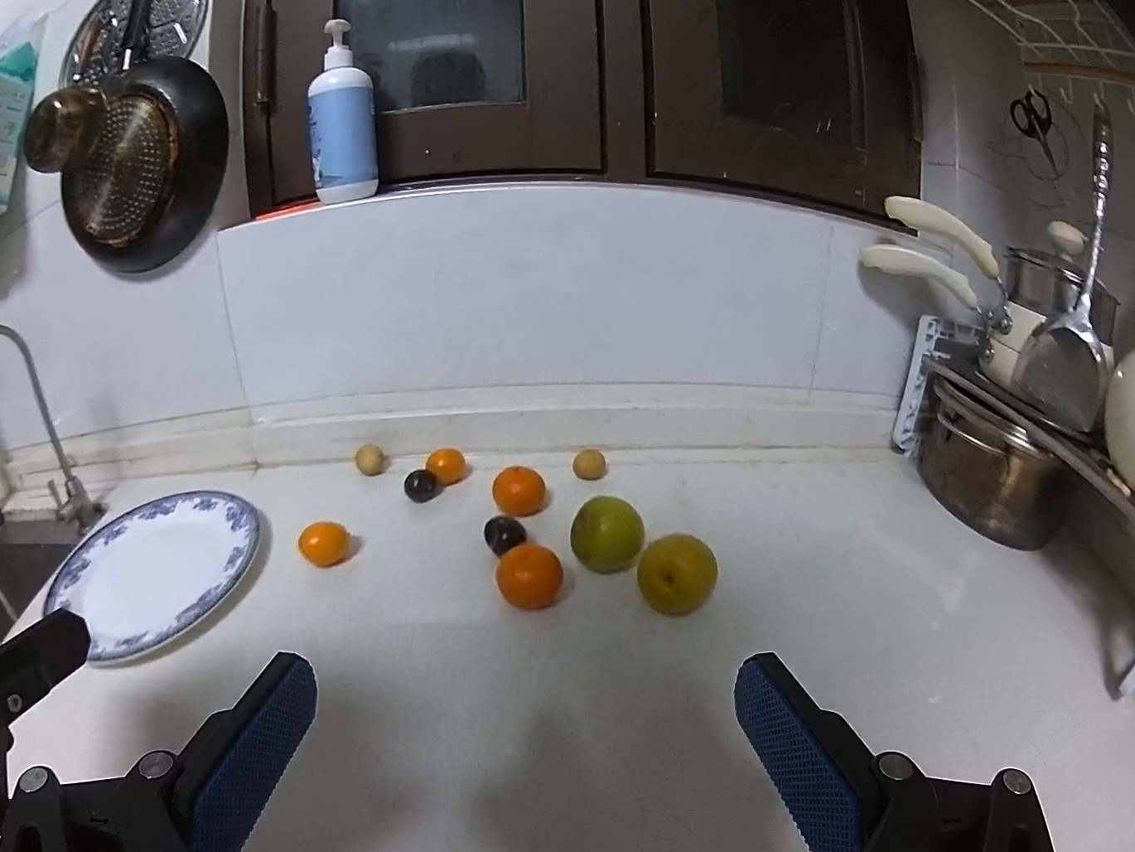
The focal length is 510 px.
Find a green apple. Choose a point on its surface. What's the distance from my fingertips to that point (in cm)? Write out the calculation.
Where the fingertips would meet: pixel (529, 644), depth ~ 12.9 cm
Green apple: pixel (607, 537), depth ~ 31.5 cm
Ahead = object depth - fingertip depth = 31.5 - 12.9 = 18.6 cm
Right of the fingertips ~ 5.0 cm
Down from the fingertips ~ -1.5 cm
Straight-line distance = sqrt(ahead**2 + right**2 + down**2) = sqrt(18.6**2 + 5.0**2 + (-1.5)**2) = 19.3 cm
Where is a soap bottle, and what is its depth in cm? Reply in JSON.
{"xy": [340, 99], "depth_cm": 31.4}
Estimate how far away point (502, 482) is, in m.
0.390
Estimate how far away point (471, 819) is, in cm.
19.7
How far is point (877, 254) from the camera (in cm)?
35.8
